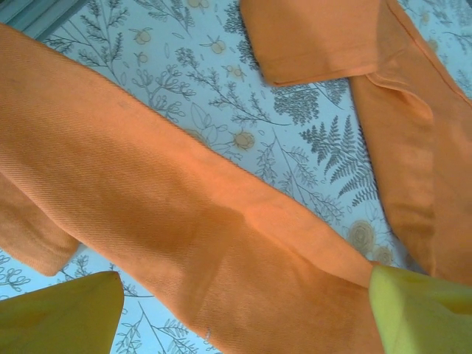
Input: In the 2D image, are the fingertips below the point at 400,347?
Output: No.
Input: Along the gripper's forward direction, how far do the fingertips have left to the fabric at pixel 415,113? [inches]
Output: Along where the gripper points, the separation between its tips and the fabric at pixel 415,113 is 10.5 inches.
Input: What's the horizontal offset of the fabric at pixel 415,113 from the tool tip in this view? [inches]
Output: Lining my fingers up with the fabric at pixel 415,113 takes a sideways move of 8.1 inches right.
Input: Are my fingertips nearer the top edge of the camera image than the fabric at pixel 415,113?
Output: No.
